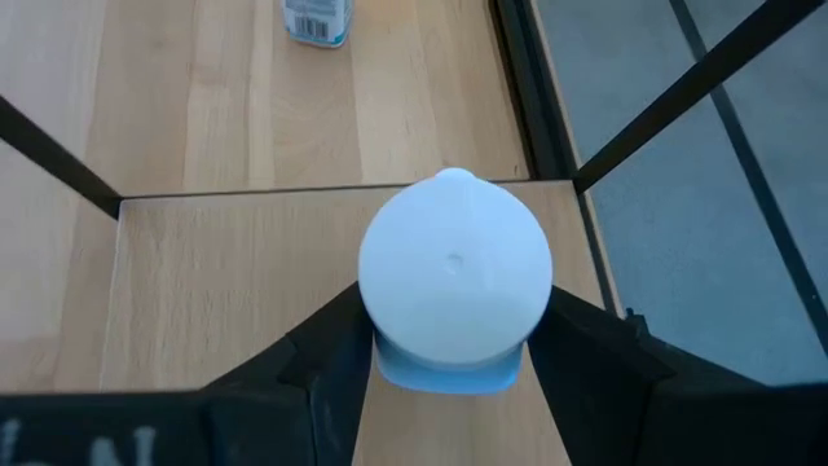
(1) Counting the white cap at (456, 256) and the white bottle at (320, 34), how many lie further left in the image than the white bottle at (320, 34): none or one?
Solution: none
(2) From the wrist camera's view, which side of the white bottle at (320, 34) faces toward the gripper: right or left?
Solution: right
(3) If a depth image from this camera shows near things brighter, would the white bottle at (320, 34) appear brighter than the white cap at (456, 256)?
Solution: no
